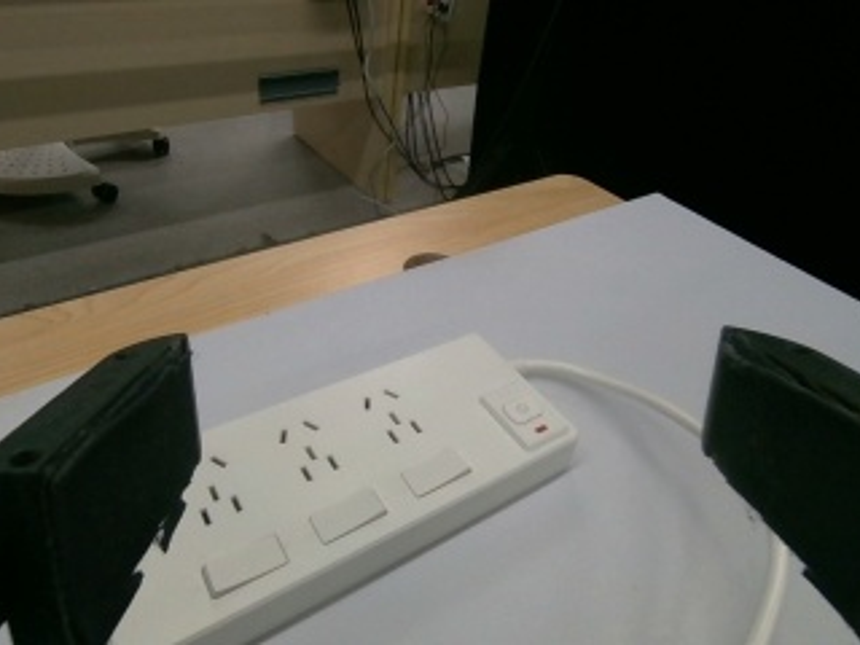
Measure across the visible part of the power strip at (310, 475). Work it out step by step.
Actual size ≈ 8.8 cm
Edge pixels: (273, 406), (366, 579)
Apparent size = √((366 - 273)² + (579 - 406)²) = 196 px
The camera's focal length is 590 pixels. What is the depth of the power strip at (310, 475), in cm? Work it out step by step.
Depth = focal length × actual size / apparent size = 590 × 8.8 / 196 = 26.5 cm
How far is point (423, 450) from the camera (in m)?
0.27
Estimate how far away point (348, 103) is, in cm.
171.4
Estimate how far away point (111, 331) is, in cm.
37.4
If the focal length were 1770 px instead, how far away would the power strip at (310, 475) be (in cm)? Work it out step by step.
Depth = focal length × actual size / apparent size = 1770 × 8.8 / 196 = 79.5 cm
